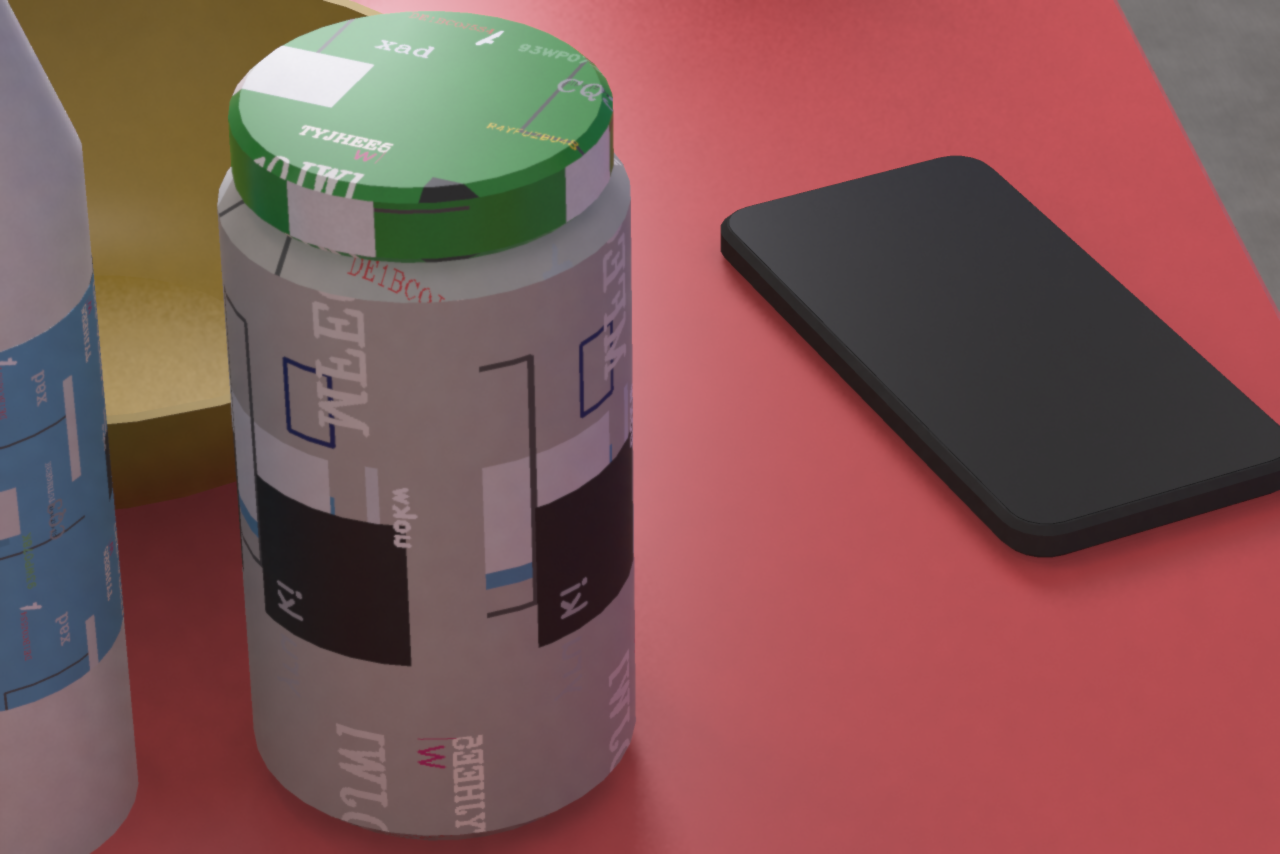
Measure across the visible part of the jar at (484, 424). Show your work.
Physical size ≈ 7.2 cm
Endpoints: (233, 428), (632, 422)
Apparent size = √((632 - 233)² + (428 - 422)²) = 399 px
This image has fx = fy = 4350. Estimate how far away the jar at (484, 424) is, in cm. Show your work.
Depth = focal length × physical size / apparent size = 4350 × 7.2 / 399 = 78.5 cm
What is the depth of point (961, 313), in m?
0.96
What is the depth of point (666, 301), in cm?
98.1
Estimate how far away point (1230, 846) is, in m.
0.82
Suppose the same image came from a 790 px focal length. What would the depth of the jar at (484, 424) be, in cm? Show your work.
Depth = focal length × physical size / apparent size = 790 × 7.2 / 399 = 14.3 cm
